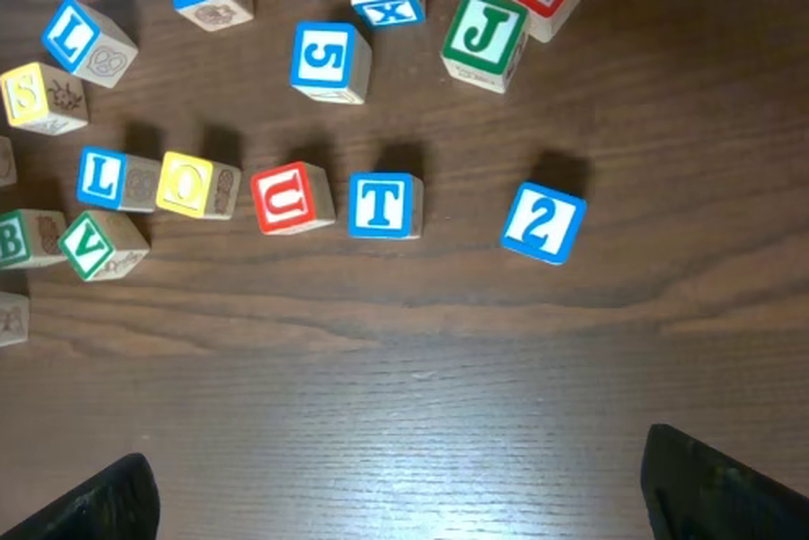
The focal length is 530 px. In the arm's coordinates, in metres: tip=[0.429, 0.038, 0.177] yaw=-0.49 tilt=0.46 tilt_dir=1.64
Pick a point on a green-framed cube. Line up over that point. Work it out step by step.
Green-framed cube: pixel (25, 230)
Spot straight below the gripper: (475, 344)
Gap right in the picture ≈ -0.257 m
Gap up in the picture ≈ 0.059 m
Picture right, in the arm's axes = (cos(yaw), sin(yaw)) = (cos(-0.49), sin(-0.49)) = (0.882, -0.471)
Picture up, in the arm's axes = (-sin(yaw), cos(yaw)) = (0.471, 0.882)
Move = gap right · picture right + gap up · picture up = -0.257 · (0.882, -0.471) + 0.059 · (0.471, 0.882) = (-0.199, 0.173) m
New position = tip + move = (0.429, 0.038) + (-0.199, 0.173) = (0.230, 0.211) m
Length of the move = √((-0.199)² + 0.173²) = 0.264 m
Lined up before the move (within 0.02 m)? 0.264 ≥ 0.02, so no
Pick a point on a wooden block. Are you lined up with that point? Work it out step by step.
Wooden block: pixel (44, 97)
Spot straight below the gripper: (475, 344)
Gap right in the picture ≈ -0.237 m
Gap up in the picture ≈ 0.133 m
Picture right, in the arm's axes = (cos(yaw), sin(yaw)) = (cos(-0.49), sin(-0.49)) = (0.882, -0.471)
Picture up, in the arm's axes = (-sin(yaw), cos(yaw)) = (0.471, 0.882)
Move = gap right · picture right + gap up · picture up = -0.237 · (0.882, -0.471) + 0.133 · (0.471, 0.882) = (-0.146, 0.229) m
New position = tip + move = (0.429, 0.038) + (-0.146, 0.229) = (0.283, 0.267) m
Length of the move = √((-0.146)² + 0.229²) = 0.272 m
Lined up (within 0.02 m)? 0.272 ≥ 0.02, so no
